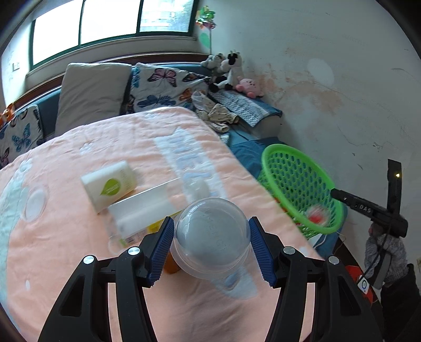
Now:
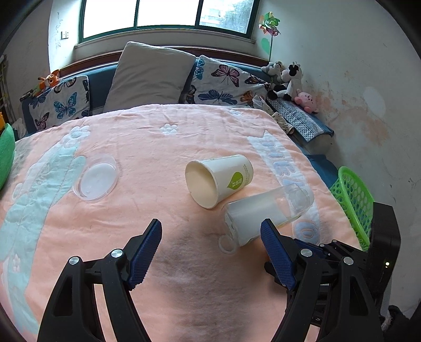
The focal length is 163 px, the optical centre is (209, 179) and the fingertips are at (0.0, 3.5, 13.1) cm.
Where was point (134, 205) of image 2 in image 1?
[54, 220]
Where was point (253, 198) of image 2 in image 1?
[131, 200]
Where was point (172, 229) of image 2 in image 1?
[76, 236]
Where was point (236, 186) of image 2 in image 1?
[113, 192]
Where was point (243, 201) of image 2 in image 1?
[118, 204]
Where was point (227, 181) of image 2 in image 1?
[100, 189]
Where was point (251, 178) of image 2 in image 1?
[134, 181]
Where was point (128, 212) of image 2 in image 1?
[51, 227]
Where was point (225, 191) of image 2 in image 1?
[101, 198]
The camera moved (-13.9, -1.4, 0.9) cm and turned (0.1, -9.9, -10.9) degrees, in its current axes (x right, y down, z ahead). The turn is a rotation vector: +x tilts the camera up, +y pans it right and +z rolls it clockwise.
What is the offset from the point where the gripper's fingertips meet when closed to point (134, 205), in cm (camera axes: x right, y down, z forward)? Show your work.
Match in image 1: (54, 220)
Lens distortion: too large to triangulate
Depth ~ 21.7 cm
Right of the camera ~ -11.0 cm
Down from the camera ~ 3.8 cm
From the fingertips = (right, down, depth) - fingertips = (-11.0, 3.8, 21.7) - (0.0, 3.5, 13.1) = (-11.0, 0.3, 8.6) cm
Is that point where the fingertips would close? no
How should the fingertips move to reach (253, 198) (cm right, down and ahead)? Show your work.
Match in image 1: (131, 200)
Lens distortion: too large to triangulate
Depth ~ 21.2 cm
Right of the camera ~ 5.9 cm
Down from the camera ~ 2.6 cm
From the fingertips = (right, down, depth) - fingertips = (5.9, 2.6, 21.2) - (0.0, 3.5, 13.1) = (5.9, -0.9, 8.1) cm
Is that point where the fingertips would close? no
